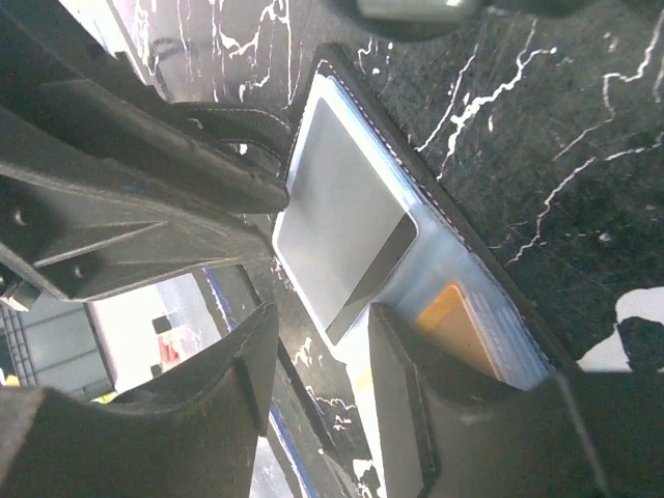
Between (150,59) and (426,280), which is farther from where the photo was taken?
(150,59)

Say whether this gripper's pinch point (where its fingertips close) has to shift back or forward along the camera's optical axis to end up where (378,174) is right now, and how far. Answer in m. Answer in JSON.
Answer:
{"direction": "back", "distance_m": 0.025}

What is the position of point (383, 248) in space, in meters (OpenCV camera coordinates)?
(0.015, 0.000, 0.132)

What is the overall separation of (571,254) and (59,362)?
7.821 ft

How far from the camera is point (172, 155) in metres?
0.162

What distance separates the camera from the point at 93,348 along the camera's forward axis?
2096mm

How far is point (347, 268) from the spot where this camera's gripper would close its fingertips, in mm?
17

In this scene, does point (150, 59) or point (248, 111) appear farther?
point (150, 59)

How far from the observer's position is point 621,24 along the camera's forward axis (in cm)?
7.1

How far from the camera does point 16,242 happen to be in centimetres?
14.2

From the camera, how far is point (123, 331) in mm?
1914

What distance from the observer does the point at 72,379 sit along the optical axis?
2.006m

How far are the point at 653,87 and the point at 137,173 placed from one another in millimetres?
131

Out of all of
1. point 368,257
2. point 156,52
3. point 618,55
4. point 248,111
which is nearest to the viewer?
point 618,55

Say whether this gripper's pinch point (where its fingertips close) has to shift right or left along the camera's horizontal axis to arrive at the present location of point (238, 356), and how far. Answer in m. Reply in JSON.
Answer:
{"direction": "left", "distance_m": 0.017}

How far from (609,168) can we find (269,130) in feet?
0.471

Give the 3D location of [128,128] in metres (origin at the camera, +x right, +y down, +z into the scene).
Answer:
(-0.071, -0.042, 0.156)

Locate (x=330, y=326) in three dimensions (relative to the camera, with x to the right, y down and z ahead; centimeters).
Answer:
(-0.1, 3.1, 17.9)

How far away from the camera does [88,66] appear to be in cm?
14.7

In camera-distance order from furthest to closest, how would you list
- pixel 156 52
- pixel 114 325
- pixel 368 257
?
pixel 114 325
pixel 156 52
pixel 368 257

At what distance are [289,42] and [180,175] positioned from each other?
0.207ft

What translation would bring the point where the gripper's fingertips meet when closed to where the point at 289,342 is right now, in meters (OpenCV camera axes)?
(-0.022, 0.034, 0.113)

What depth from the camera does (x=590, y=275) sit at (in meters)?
0.089

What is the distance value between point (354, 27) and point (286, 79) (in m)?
0.048

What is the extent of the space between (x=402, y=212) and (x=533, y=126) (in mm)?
40

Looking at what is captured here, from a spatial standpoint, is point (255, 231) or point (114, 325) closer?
point (255, 231)

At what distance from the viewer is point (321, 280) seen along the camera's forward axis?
0.571 ft
